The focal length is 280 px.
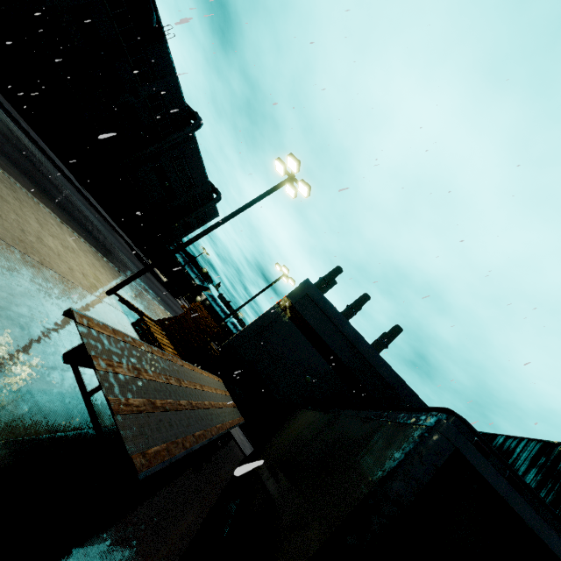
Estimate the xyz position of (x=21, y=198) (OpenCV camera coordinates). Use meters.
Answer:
(-8.99, -2.84, 9.73)

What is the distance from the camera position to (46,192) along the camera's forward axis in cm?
1505

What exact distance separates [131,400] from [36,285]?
507cm

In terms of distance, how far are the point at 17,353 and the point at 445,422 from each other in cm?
595

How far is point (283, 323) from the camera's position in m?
22.3

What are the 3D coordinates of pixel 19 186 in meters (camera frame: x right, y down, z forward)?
(-9.68, -3.50, 10.41)

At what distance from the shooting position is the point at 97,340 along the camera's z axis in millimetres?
3627

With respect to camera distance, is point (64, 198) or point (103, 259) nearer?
point (103, 259)

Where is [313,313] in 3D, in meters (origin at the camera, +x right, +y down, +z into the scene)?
(2.66, 2.66, 22.69)

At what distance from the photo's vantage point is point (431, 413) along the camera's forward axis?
102 inches

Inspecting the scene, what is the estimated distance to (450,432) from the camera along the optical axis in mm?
2232

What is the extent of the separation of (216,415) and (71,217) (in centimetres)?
1568

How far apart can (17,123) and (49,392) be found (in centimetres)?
2683

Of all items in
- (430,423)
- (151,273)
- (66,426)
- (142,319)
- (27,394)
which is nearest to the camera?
(430,423)

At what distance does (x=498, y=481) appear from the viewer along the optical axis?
2098 millimetres

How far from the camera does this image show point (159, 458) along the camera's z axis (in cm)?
333

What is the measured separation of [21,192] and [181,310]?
36025 mm

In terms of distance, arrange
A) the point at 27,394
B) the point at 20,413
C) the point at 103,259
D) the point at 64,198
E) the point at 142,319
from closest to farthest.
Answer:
the point at 20,413, the point at 27,394, the point at 142,319, the point at 103,259, the point at 64,198

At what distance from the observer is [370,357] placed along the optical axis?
21.1 m

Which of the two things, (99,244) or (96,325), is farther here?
(99,244)

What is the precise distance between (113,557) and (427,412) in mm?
4713

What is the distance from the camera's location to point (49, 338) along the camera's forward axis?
5559 millimetres

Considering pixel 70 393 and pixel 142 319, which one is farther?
pixel 142 319
